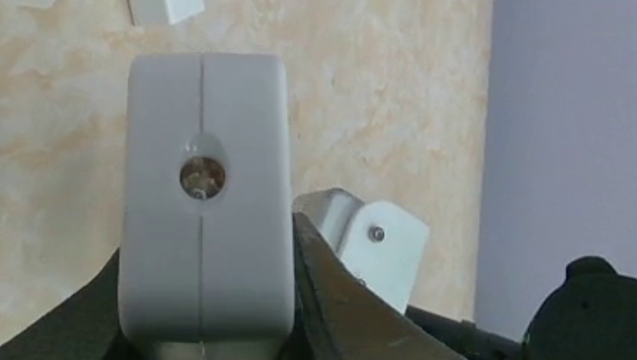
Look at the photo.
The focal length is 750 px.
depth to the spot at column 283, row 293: 0.09 m
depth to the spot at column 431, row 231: 0.74 m
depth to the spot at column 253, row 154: 0.09 m
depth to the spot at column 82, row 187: 0.33 m
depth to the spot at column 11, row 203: 0.30 m
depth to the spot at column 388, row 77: 0.63 m
